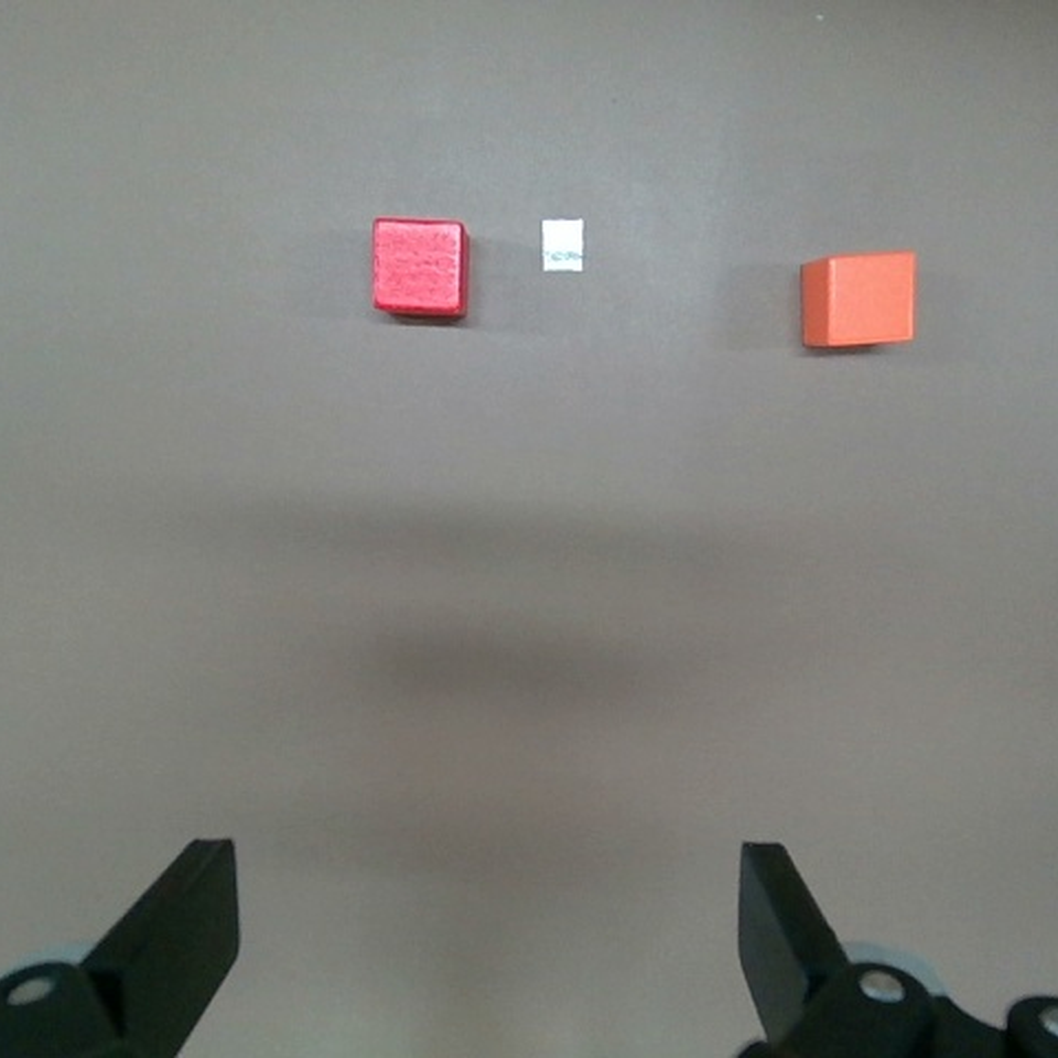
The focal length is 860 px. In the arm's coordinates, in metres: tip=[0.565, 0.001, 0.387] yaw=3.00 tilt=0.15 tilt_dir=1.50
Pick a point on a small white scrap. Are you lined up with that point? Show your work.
Small white scrap: pixel (567, 247)
Where the gripper would land: (521, 491)
Error right in the image ≈ 0.031 m
Error up in the image ≈ 0.149 m
Image right, in the arm's axes = (cos(yaw), sin(yaw)) = (cos(3.00), sin(3.00)) = (-0.990, 0.141)
Image up, in the arm's axes = (-sin(yaw), cos(yaw)) = (-0.141, -0.990)
Move = error right × image right + error up × image up = 0.031 × (-0.990, 0.141) + 0.149 × (-0.141, -0.990) = (-0.052, -0.143) m
Goal = tip + move = (0.565, 0.001) + (-0.052, -0.143) = (0.513, -0.142) m
Length of the move = √((-0.052)² + (-0.143)²) = 0.152 m
Lined up (within 0.02 m)? 0.152 ≥ 0.02, so no
